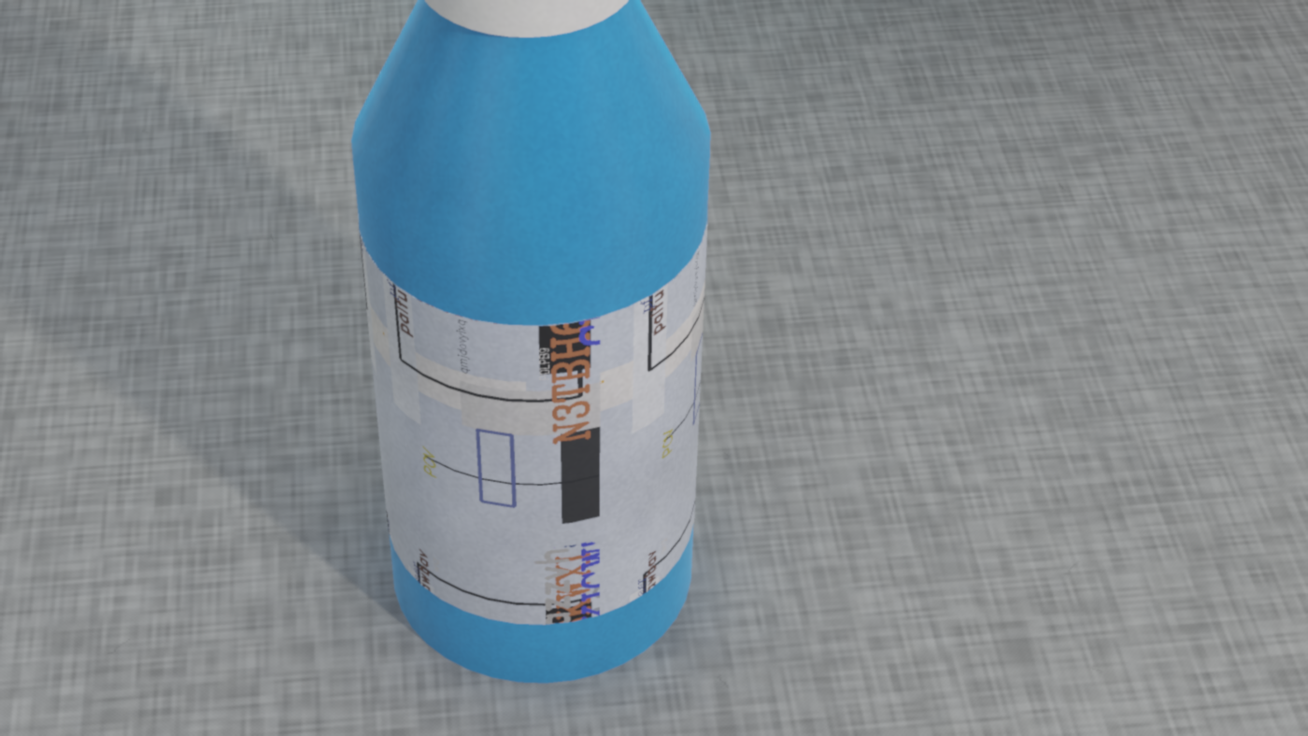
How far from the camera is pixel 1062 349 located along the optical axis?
42.1cm

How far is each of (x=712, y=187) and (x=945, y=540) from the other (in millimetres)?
104

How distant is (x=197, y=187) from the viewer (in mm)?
451

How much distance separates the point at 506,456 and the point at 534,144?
0.175ft

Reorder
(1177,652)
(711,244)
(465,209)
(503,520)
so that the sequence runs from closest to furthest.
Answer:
(465,209), (503,520), (1177,652), (711,244)

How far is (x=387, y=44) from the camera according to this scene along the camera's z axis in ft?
1.603

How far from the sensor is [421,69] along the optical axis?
0.970 feet

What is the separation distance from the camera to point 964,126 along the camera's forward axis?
0.471 m

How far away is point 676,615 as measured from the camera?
371 mm

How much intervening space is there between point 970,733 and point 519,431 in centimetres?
9.3

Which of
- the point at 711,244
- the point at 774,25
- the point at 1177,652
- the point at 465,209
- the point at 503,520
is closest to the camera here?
the point at 465,209

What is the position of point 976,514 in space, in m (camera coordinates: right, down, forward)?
(0.057, 0.026, 0.390)

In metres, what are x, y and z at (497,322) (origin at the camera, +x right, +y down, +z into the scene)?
(-0.022, -0.006, 0.306)

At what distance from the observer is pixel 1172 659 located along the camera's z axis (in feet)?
1.203

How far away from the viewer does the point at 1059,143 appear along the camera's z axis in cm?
46.7

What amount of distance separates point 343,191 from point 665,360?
14.8 centimetres

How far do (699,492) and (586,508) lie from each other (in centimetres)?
6.1

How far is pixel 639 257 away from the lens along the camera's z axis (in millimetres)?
304

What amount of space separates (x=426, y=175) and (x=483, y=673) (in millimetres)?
100

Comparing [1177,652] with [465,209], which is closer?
[465,209]

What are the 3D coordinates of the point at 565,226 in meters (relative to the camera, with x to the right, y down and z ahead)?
(-0.012, -0.019, 0.296)

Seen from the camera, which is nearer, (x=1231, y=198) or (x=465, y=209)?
(x=465, y=209)
